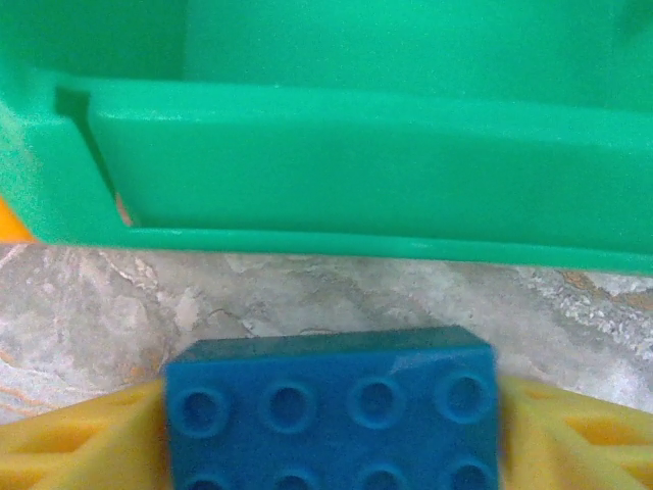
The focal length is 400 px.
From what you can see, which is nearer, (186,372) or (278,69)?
(186,372)

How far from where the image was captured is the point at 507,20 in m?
0.09

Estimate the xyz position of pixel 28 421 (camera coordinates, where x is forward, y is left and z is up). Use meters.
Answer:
(0.071, 0.054, -0.031)

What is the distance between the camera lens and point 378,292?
0.10 m

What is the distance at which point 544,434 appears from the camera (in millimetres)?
66

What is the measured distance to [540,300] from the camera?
9.5 centimetres

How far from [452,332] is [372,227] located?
0.04m

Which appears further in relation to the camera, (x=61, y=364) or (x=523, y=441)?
(x=61, y=364)

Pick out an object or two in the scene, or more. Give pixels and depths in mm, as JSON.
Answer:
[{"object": "blue lego", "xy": [332, 419], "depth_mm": 71}]

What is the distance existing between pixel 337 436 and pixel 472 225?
0.04 meters

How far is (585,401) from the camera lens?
0.07 metres

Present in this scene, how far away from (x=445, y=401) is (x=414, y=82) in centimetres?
7.0

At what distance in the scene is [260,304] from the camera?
9.5cm

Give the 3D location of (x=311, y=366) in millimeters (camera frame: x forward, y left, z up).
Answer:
(71, 3, -22)

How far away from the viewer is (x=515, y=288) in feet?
0.31

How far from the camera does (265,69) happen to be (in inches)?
3.67

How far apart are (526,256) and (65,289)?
10.0cm
